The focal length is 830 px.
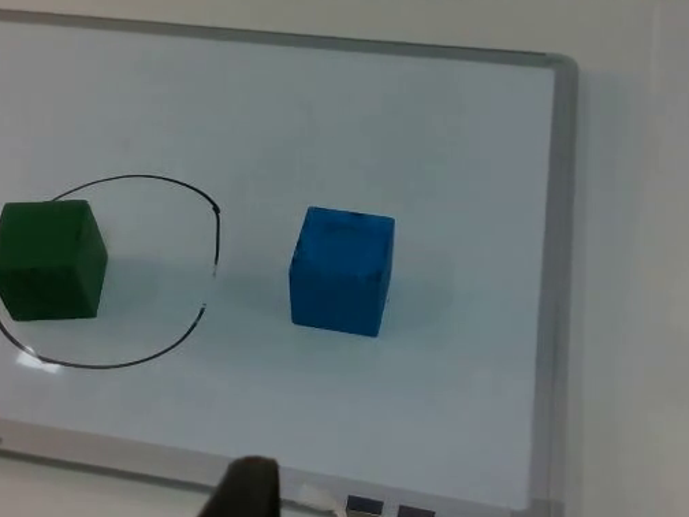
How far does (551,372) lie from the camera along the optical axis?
45.6 centimetres

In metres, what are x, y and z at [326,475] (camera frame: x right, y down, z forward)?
(-0.009, 0.109, 0.415)

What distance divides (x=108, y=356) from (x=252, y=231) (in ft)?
0.401

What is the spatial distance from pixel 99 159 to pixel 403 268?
0.234 metres

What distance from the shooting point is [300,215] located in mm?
541

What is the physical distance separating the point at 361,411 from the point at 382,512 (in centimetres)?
6.0

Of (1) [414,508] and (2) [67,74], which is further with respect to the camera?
(2) [67,74]

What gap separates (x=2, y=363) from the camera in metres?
0.467

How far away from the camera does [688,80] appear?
0.633m

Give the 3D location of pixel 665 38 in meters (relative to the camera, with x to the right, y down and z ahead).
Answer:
(0.248, -0.170, 0.668)

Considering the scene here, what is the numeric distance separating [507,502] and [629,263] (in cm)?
18.3

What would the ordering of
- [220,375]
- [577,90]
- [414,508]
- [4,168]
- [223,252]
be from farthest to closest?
1. [577,90]
2. [4,168]
3. [223,252]
4. [220,375]
5. [414,508]

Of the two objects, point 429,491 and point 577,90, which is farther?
point 577,90

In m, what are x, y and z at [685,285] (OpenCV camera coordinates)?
(0.200, 0.016, 0.500)

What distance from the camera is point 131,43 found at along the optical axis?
2.223 ft

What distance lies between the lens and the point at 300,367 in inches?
18.11

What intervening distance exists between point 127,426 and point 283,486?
0.302 feet

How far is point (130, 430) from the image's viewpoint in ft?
1.429

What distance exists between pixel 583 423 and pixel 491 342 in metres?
0.065

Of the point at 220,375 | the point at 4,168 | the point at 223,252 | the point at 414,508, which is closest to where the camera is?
the point at 414,508

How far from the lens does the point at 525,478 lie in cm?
41.3

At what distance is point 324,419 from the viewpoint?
0.438 m
